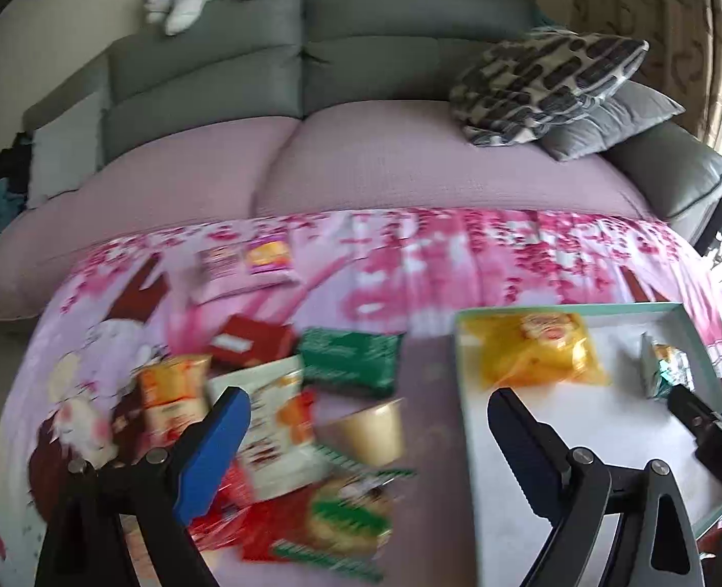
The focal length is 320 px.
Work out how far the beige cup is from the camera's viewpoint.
Around 172 mm.
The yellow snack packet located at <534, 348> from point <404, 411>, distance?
Around 98 mm.
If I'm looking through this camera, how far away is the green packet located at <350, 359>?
Around 211 mm.
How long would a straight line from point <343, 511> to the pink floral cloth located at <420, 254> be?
Around 242 mm.
